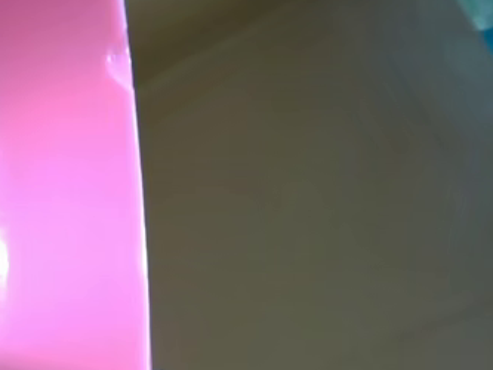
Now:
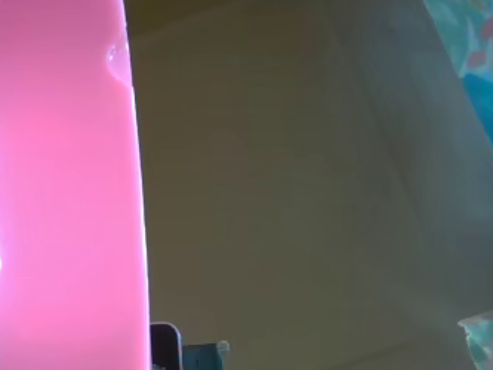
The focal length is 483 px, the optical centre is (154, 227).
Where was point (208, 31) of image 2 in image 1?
[247, 47]
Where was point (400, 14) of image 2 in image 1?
[426, 3]
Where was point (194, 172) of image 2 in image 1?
[251, 175]
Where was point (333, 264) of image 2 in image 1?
[389, 243]
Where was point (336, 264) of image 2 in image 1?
[392, 242]
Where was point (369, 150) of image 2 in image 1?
[411, 135]
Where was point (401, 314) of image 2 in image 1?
[459, 282]
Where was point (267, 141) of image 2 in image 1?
[313, 139]
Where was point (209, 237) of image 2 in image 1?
[271, 232]
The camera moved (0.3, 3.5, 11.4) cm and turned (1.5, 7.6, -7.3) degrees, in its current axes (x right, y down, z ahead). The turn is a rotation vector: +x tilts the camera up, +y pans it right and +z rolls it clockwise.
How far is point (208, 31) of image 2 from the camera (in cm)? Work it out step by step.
In image 1: (247, 47)
Lens distortion: small
Without the rotation = (247, 47) rotated by (-1.5, -7.6, 7.3) degrees = (202, 73)
Shift in y = 73 - 31 = 42 px
Pixels from centre = 73 - 227 = -154 px
Depth = (focal length * move down - pixels from centre * move ahead) / shift = (483 * 3.5 - (-154) * 11.4) / 42 = (1690.5 - (-1755.6)) / 42 = 3446.1 / 42 = 82.0 cm
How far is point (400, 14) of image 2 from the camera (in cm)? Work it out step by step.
In image 1: (426, 3)
Lens distortion: small
Without the rotation = (426, 3) rotated by (-1.5, -7.6, 7.3) degrees = (368, 62)
Shift in y = 62 - 14 = 48 px
Pixels from centre = 62 - 227 = -165 px
Depth = (focal length * move down - pixels from centre * move ahead) / shift = (483 * 3.5 - (-165) * 11.4) / 48 = (1690.5 - (-1881)) / 48 = 3571.5 / 48 = 74.4 cm
